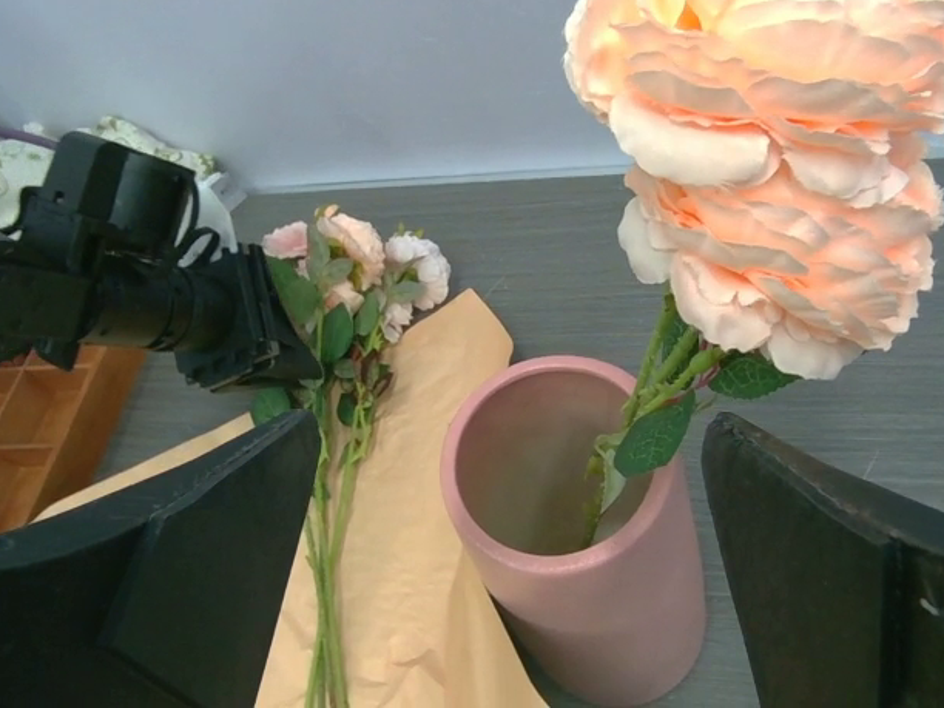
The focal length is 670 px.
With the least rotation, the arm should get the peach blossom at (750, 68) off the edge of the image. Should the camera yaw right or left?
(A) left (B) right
(A)
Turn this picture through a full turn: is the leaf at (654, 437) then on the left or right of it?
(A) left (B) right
(B)
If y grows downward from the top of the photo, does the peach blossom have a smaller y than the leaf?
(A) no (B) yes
(B)
